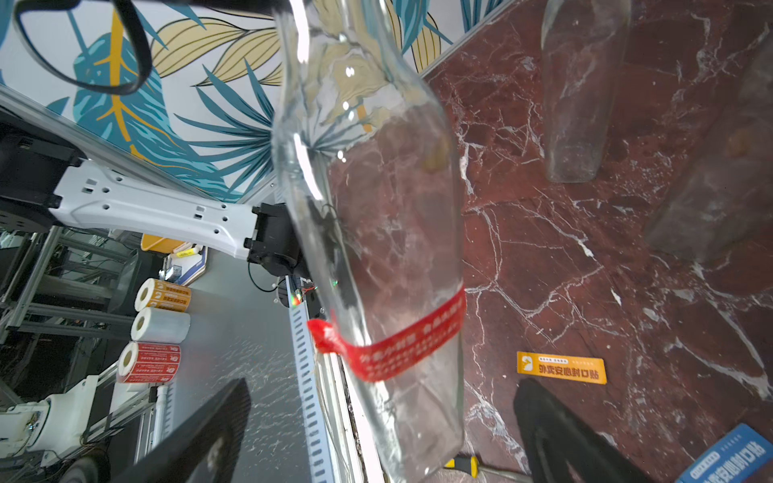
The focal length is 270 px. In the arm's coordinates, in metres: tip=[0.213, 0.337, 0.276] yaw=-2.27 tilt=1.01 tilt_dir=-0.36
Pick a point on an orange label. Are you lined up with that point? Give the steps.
Orange label: at (583, 369)
Where the gripper would land if lowered vertically: (489, 388)
Gap right in the image ≈ 0.094 m
Gap up in the image ≈ 0.016 m
Image right, in the arm's axes = (cos(yaw), sin(yaw)) = (cos(-2.27), sin(-2.27)) = (-0.644, -0.765)
Image up, in the arm's axes = (-sin(yaw), cos(yaw)) = (0.765, -0.644)
Move = gap right × image right + gap up × image up = 0.094 × (-0.644, -0.765) + 0.016 × (0.765, -0.644) = (-0.048, -0.082) m
New position = tip + move = (0.213, 0.337) + (-0.048, -0.082) = (0.165, 0.255) m
Distance to move = √((-0.048)² + (-0.082)²) = 0.095 m
Lined up (within 0.02 m)? 0.095 ≥ 0.02, so no
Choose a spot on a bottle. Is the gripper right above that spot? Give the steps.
Bottle: at (583, 25)
Where the gripper would land if lowered vertically: (489, 388)
Gap right in the image ≈ 0.124 m
Gap up in the image ≈ 0.213 m
Image right, in the arm's axes = (cos(yaw), sin(yaw)) = (cos(-2.27), sin(-2.27)) = (-0.644, -0.765)
Image up, in the arm's axes = (-sin(yaw), cos(yaw)) = (0.765, -0.644)
Move = gap right × image right + gap up × image up = 0.124 × (-0.644, -0.765) + 0.213 × (0.765, -0.644) = (0.083, -0.232) m
New position = tip + move = (0.213, 0.337) + (0.083, -0.232) = (0.296, 0.105) m
Distance to move = √(0.083² + (-0.232)²) = 0.246 m
Lined up (within 0.02 m)? 0.246 ≥ 0.02, so no
